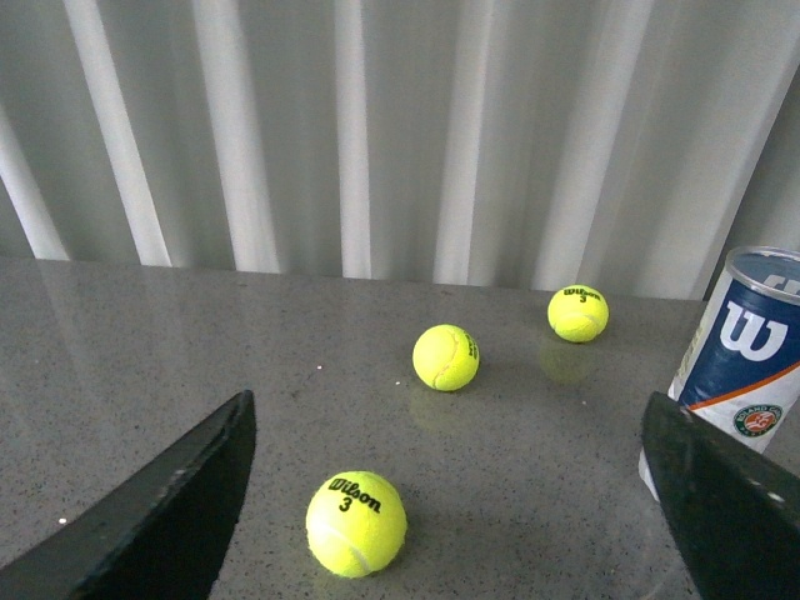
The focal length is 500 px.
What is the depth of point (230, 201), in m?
0.668
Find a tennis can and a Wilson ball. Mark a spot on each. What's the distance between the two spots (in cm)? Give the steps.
Tennis can: at (744, 363), depth ≈ 31.4 cm
Wilson ball: at (356, 523), depth ≈ 31.3 cm
Offset across the image ≈ 26.5 cm
Depth offset = 31.4 - 31.3 = 0.1 cm
Total distance = √(offset across the image² + depth offset²) = √(26.5² + 0.1²) = 26.5 cm
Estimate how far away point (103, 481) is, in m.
0.392
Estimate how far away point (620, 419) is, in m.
0.488
